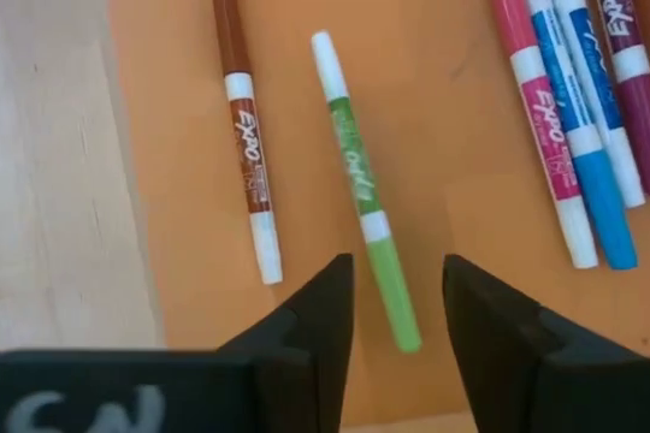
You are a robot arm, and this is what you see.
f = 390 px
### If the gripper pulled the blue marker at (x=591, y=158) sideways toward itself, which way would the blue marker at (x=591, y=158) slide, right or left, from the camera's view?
Left.

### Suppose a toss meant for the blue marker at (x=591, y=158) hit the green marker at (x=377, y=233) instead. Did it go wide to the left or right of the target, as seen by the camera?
Left.

